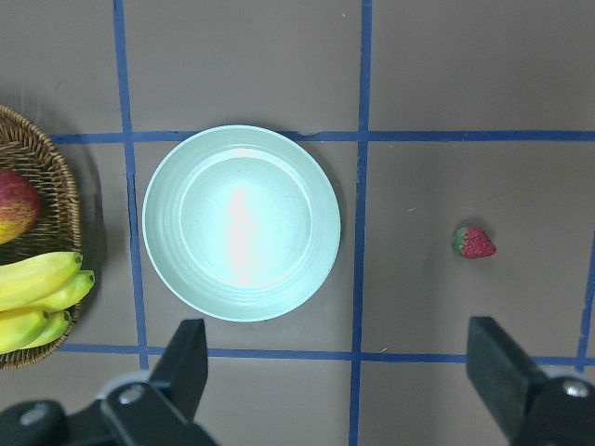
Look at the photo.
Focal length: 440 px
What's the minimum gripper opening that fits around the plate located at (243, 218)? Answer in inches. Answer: 7.7 inches
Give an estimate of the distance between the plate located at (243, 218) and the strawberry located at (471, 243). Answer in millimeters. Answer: 225 millimeters
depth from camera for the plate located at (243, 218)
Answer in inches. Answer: 17.4 inches
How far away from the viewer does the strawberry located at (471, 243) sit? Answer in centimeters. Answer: 41.4 centimeters
